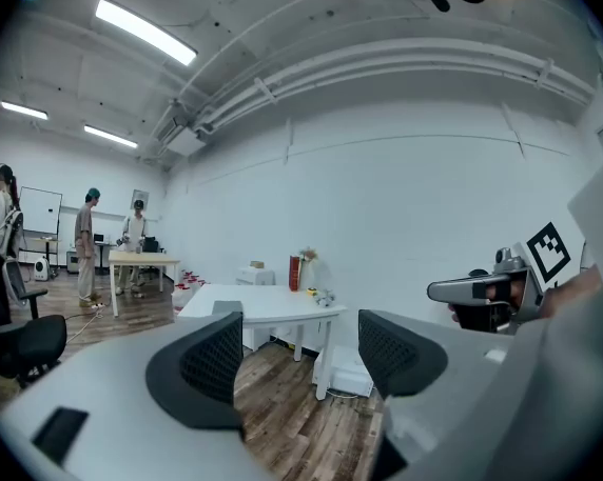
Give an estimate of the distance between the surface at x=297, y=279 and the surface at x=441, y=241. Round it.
The distance from the surface at x=297, y=279 to the surface at x=441, y=241 is 1.2 meters.

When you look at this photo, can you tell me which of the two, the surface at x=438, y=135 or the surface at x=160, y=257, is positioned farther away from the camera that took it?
Ranking the surface at x=438, y=135 and the surface at x=160, y=257 by depth, the farther comes out as the surface at x=160, y=257.

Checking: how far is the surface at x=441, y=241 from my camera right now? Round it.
The camera is separated from the surface at x=441, y=241 by 1.0 meters.

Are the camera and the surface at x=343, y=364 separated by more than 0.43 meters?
yes

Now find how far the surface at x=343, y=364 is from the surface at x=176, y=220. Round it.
The surface at x=176, y=220 and the surface at x=343, y=364 are 4.1 meters apart.

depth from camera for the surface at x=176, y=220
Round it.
By my estimate, the surface at x=176, y=220 is 3.2 meters from the camera.

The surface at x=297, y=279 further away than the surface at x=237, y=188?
no

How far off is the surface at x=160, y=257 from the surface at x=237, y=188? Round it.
The vector from the surface at x=237, y=188 to the surface at x=160, y=257 has a length of 1.7 meters.

